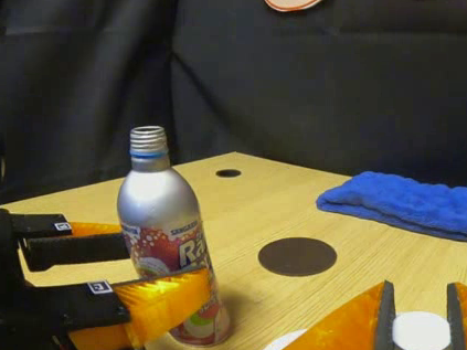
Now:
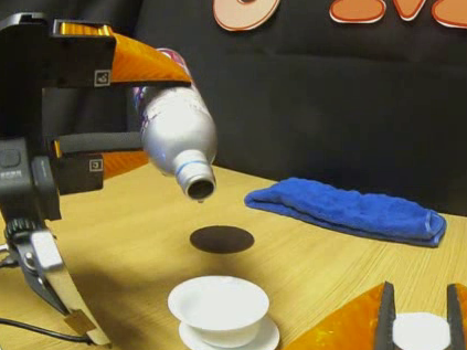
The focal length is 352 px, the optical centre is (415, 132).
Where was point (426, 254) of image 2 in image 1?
out of view
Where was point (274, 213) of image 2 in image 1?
[353, 217]
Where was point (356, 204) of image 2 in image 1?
[447, 201]
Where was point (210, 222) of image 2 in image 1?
[280, 234]
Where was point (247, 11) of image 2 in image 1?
out of view
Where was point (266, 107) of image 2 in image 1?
[333, 94]
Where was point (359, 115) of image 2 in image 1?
[446, 98]
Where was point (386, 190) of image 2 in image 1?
out of view
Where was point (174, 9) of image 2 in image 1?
out of view
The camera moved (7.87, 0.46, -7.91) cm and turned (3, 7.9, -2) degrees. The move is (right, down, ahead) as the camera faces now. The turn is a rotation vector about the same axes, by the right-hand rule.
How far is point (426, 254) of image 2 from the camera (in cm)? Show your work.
Match in image 1: out of view, so can't triangulate
Depth: about 48.9 cm
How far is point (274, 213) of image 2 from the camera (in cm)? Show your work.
Match in image 1: (353, 217)
Lens distortion: too large to triangulate
Depth: about 56.9 cm
